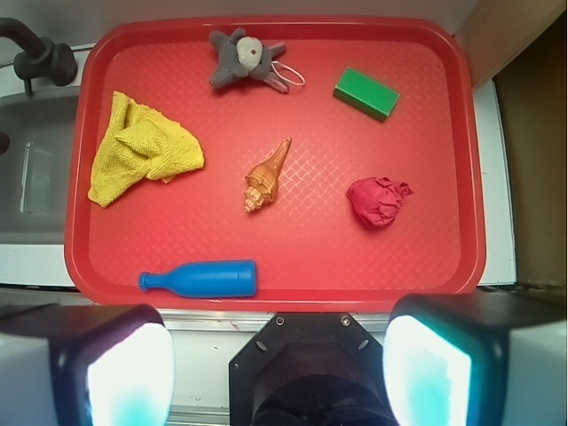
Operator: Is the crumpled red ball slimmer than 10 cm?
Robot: Yes.
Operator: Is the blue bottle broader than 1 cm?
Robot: Yes.
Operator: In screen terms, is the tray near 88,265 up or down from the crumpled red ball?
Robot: Down.
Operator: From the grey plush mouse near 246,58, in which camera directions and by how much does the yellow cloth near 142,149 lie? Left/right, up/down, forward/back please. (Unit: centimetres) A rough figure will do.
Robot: Left: 11 cm; down: 9 cm; forward: 0 cm.
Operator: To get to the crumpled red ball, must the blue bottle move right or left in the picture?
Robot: Right.
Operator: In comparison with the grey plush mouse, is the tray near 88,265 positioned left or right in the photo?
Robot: Left.
